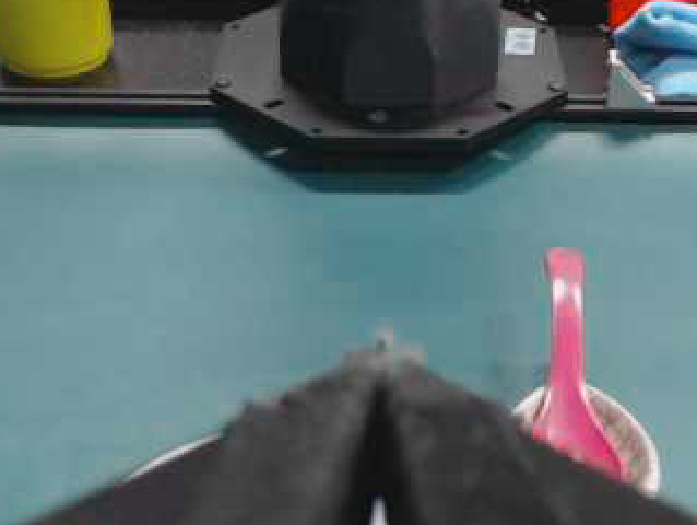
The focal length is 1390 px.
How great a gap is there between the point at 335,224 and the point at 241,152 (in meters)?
0.10

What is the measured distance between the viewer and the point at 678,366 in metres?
0.64

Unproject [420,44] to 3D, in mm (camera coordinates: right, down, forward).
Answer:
(40, -121, 782)

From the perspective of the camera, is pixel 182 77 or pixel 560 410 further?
pixel 182 77

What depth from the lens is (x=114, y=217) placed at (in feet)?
2.44

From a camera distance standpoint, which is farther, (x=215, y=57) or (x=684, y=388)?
(x=215, y=57)

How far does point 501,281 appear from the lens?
2.285 ft

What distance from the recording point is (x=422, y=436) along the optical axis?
9.6cm

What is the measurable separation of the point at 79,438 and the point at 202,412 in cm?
5.3

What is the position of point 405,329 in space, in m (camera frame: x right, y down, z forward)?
(0.027, 0.032, 0.657)

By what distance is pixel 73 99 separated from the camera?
2.732 ft

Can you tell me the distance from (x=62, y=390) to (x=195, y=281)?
0.342ft

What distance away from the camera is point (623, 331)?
662mm

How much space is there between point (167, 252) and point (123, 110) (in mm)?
153

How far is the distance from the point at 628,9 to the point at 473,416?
0.90 metres

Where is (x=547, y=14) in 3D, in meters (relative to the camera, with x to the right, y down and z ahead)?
(0.140, -0.174, 0.986)

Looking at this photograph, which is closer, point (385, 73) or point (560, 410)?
point (560, 410)

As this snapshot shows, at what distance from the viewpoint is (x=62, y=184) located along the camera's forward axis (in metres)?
0.77

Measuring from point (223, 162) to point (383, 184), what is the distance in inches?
3.66

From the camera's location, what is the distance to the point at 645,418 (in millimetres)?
603

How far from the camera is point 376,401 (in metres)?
0.11
